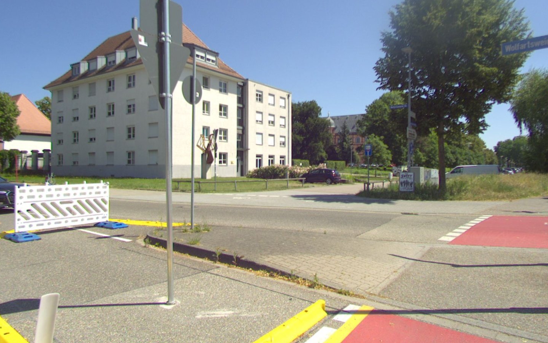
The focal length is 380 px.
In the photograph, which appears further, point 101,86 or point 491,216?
point 101,86

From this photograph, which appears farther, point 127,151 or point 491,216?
point 127,151

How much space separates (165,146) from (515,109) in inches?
1295

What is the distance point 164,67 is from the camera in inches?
141

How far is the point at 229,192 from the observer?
72.7 ft

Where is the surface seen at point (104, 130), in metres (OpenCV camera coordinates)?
(-19.46, -4.55, 42.32)

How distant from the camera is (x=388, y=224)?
32.1ft

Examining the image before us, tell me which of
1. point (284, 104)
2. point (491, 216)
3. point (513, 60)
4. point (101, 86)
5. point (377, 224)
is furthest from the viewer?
point (284, 104)

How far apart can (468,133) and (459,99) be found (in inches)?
71.5

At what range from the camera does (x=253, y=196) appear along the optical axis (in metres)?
19.2

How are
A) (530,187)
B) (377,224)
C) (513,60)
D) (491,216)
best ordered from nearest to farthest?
(377,224)
(491,216)
(513,60)
(530,187)

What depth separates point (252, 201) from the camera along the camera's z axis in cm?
1661

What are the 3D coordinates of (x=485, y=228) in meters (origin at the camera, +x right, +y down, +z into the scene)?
(5.10, 1.33, 9.44)

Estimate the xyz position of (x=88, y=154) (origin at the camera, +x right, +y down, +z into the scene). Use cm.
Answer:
(-2218, -196, 4414)

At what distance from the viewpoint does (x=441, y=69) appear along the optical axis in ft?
62.1

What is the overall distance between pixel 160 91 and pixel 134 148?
6.77 meters

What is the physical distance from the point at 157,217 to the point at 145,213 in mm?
1239

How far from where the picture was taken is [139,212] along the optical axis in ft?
41.0

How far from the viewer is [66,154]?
46902mm

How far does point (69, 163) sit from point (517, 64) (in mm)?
47051

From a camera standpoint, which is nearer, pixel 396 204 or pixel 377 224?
pixel 377 224

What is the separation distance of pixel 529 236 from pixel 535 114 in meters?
30.4

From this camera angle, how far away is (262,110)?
162 ft
